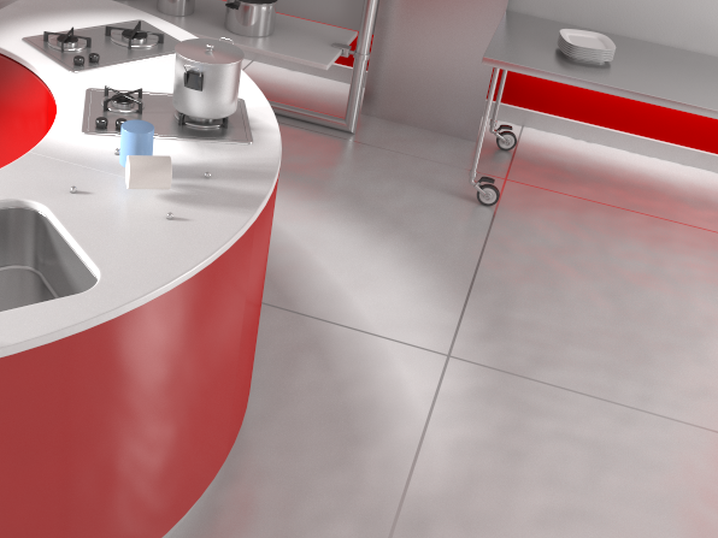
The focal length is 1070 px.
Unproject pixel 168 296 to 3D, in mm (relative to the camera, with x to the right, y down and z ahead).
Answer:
(-405, 58, 2262)

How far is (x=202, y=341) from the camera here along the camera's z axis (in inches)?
97.9

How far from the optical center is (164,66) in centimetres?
324

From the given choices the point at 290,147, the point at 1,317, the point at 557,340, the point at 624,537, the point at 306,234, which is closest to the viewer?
the point at 1,317

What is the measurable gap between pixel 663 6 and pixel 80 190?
3234mm

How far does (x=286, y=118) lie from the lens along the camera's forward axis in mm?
5178

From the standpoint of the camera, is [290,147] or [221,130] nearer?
[221,130]

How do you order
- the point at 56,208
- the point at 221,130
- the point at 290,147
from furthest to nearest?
1. the point at 290,147
2. the point at 221,130
3. the point at 56,208

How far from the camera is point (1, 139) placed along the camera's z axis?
333 centimetres

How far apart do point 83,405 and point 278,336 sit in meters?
1.48

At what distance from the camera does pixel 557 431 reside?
346cm

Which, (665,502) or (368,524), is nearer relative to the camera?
(368,524)

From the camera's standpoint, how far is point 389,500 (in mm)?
3076

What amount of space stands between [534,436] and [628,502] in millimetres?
349

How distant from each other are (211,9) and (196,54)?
2452 millimetres

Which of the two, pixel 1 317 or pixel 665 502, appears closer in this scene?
pixel 1 317

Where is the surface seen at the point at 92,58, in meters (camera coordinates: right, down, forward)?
(-0.80, -0.63, 3.15)

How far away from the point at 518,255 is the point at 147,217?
7.33 ft

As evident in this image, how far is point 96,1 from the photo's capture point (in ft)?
11.9

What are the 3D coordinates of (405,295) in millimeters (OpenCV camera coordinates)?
(172, 97, 3993)

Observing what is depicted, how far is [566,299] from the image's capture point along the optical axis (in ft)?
13.6

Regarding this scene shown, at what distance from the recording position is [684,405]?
3.69 m

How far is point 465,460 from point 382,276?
1.01 m
